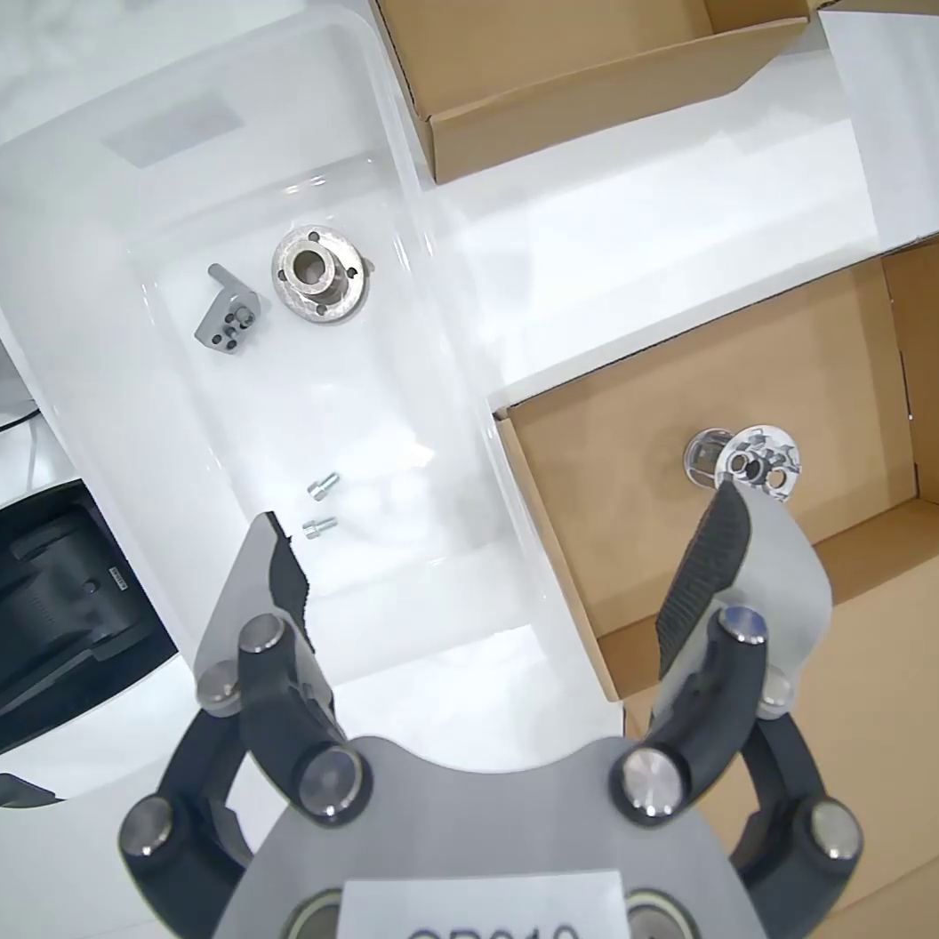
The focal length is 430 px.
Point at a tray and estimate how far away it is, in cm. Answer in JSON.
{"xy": [63, 268], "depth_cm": 25.4}
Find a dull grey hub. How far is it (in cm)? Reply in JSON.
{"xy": [320, 286], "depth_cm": 25.5}
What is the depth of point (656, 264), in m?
0.29
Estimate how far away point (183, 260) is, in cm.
26.3
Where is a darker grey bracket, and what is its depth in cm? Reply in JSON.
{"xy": [228, 325], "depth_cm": 26.0}
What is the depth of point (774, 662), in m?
0.08
